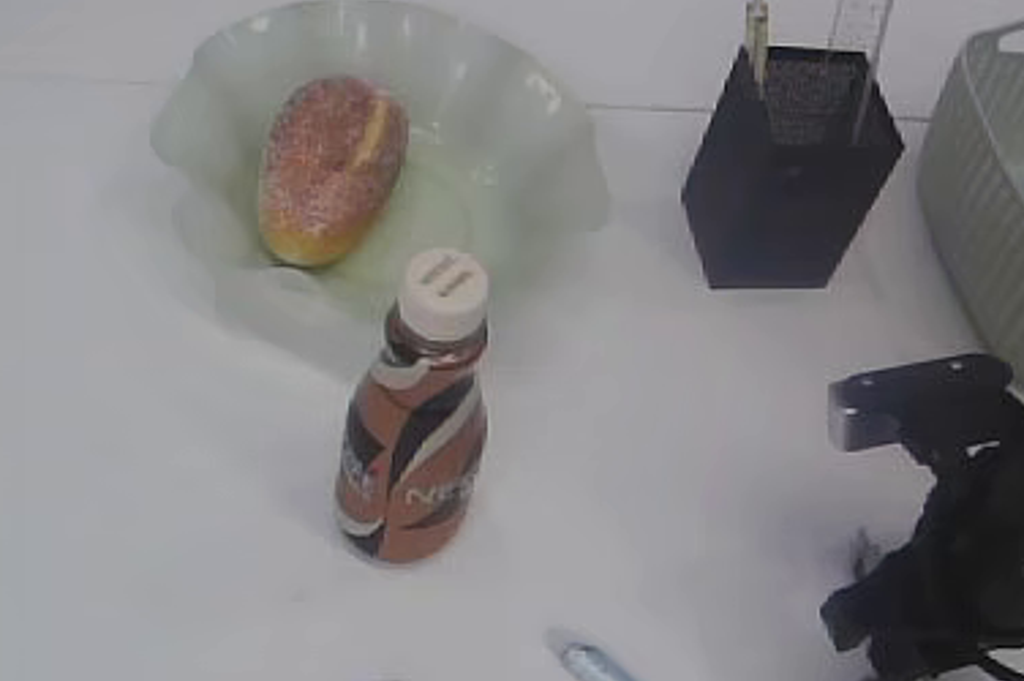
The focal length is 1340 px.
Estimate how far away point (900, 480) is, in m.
0.681
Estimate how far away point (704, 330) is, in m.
0.708
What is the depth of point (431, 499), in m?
0.546
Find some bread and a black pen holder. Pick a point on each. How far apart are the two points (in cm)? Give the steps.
Bread: at (339, 137), depth ≈ 64.3 cm
Black pen holder: at (785, 178), depth ≈ 66.2 cm
Gap across the image ≈ 21.7 cm
Depth gap = 66.2 - 64.3 = 1.9 cm
Straight-line distance = √(gap across the image² + depth gap²) = √(21.7² + 1.9²) = 21.8 cm
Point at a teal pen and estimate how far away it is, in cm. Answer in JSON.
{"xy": [597, 674], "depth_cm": 57.5}
